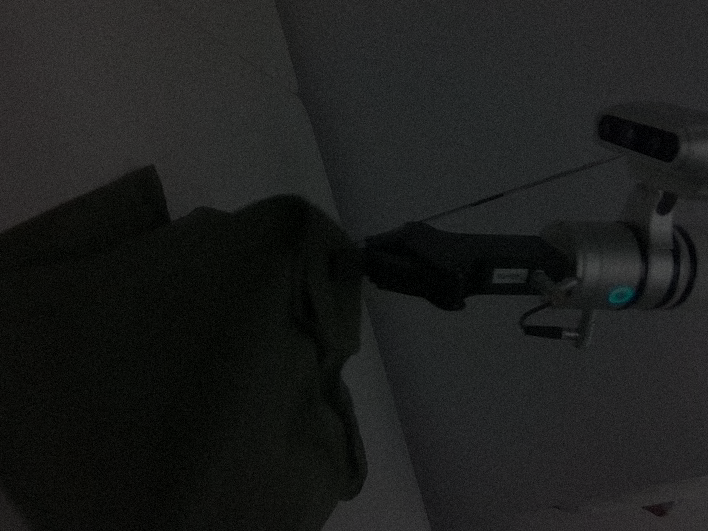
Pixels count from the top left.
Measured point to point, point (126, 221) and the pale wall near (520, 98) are 22 inches apart.
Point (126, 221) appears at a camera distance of 16 inches.
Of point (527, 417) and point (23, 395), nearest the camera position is point (23, 395).
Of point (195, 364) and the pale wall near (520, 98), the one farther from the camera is the pale wall near (520, 98).
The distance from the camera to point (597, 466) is 31 inches.
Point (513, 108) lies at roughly 32 inches from the camera.
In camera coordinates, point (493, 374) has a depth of 32 inches.
